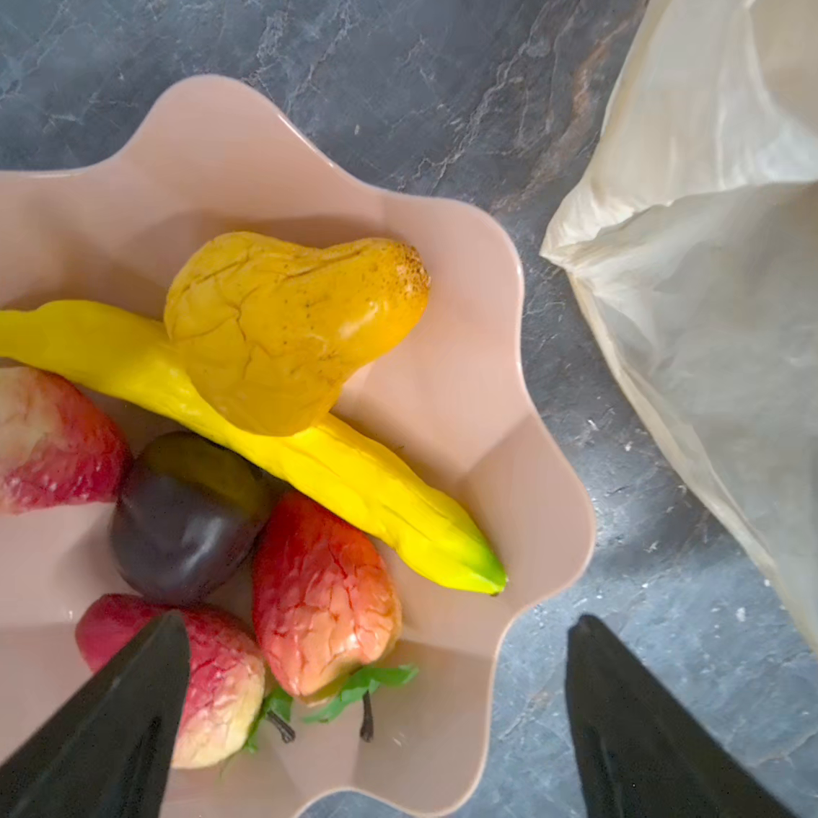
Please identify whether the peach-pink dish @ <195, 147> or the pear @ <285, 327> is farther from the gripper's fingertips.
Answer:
The peach-pink dish.
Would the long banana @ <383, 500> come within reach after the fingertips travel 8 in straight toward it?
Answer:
Yes.
